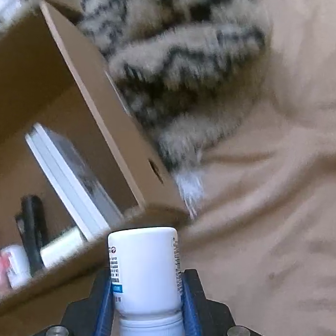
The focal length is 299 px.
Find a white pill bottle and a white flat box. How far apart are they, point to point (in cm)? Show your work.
White pill bottle: at (146, 284), depth ≈ 10.0 cm
White flat box: at (73, 178), depth ≈ 21.7 cm
Gap in the image plane ≈ 7.2 cm
Depth gap = 21.7 - 10.0 = 11.7 cm
Straight-line distance = √(gap in the image plane² + depth gap²) = √(7.2² + 11.7²) = 13.7 cm
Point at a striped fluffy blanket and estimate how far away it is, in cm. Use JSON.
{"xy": [180, 27], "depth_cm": 21.8}
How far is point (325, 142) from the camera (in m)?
0.18
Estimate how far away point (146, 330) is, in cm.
9.8
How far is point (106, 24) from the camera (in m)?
0.29
